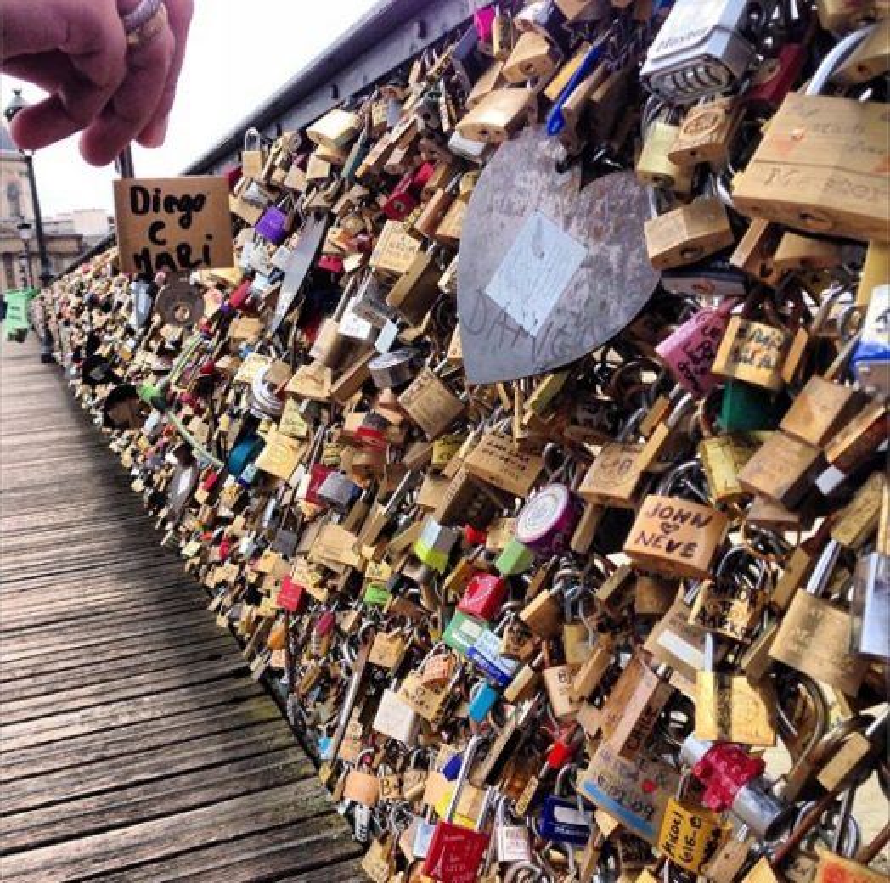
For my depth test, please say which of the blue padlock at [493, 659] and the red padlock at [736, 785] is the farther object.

the blue padlock

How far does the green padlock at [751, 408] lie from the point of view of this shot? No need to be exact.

85 centimeters

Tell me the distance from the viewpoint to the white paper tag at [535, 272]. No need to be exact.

102 centimeters

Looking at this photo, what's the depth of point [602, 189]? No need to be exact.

96 centimeters

